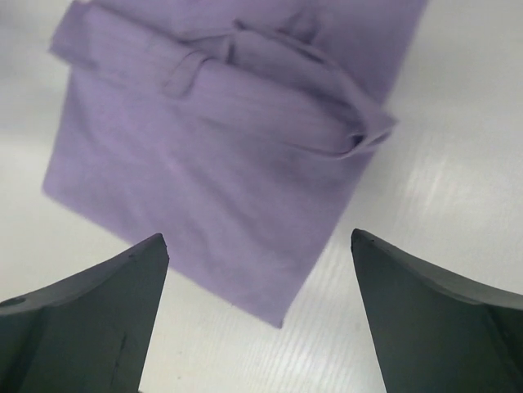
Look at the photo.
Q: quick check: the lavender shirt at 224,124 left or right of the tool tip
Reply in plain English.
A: Relative to my fingers, the lavender shirt at 224,124 is on my left.
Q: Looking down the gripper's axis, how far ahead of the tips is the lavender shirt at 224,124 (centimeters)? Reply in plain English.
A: The along-axis distance from the fingertips to the lavender shirt at 224,124 works out to 12.1 cm.
